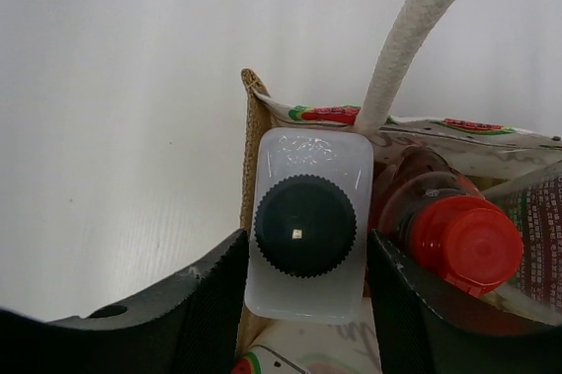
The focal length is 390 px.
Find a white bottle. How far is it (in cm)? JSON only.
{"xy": [314, 173], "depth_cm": 14.6}
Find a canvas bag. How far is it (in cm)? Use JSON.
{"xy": [490, 153], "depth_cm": 19.0}
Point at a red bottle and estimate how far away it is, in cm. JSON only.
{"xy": [427, 205], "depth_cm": 11.7}
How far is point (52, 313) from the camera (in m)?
0.311
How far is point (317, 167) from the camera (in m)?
0.147
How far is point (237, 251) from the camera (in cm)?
12.2
